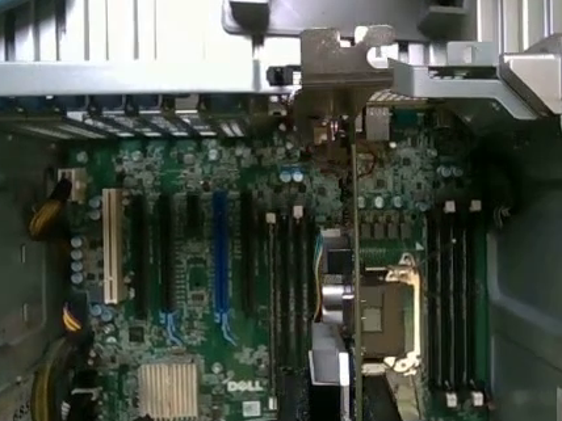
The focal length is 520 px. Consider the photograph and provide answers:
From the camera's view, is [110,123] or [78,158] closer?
[110,123]

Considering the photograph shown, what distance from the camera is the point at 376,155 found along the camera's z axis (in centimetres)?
40.0

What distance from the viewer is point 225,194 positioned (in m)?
0.399

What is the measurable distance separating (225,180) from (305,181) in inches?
2.43

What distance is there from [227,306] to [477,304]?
194mm

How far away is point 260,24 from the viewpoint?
16.19 inches

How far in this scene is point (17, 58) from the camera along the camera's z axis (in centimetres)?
41.1

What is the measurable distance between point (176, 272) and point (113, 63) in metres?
0.194

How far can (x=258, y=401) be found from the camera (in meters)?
0.403

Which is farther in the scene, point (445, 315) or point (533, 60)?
point (445, 315)

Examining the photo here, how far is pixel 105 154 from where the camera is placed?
1.304ft

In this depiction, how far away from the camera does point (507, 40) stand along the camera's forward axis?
16.50 inches

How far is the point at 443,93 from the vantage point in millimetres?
265

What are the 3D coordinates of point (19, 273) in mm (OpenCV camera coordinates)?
(-169, 41, 337)

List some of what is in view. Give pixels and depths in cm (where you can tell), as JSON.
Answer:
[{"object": "gpu", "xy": [334, 299]}, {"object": "green motherboard", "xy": [201, 269], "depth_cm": 40.1}]

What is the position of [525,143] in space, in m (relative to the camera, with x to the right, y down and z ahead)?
(0.159, -0.043, 0.329)

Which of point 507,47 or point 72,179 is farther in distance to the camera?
point 507,47

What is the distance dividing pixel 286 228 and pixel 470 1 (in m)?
0.241
